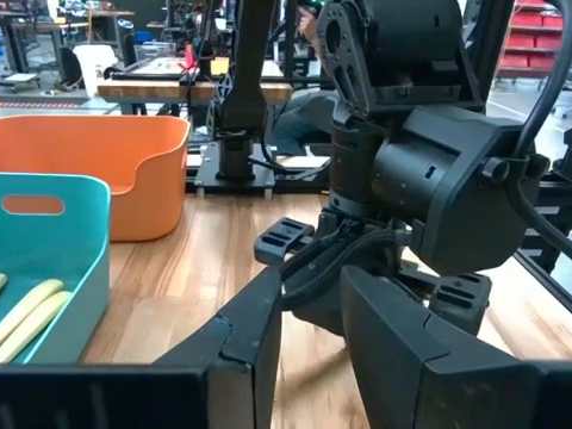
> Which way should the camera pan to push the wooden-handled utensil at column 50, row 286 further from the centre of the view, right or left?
right
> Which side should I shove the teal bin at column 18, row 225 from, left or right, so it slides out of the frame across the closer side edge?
right
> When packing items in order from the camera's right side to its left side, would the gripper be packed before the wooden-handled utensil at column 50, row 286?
yes
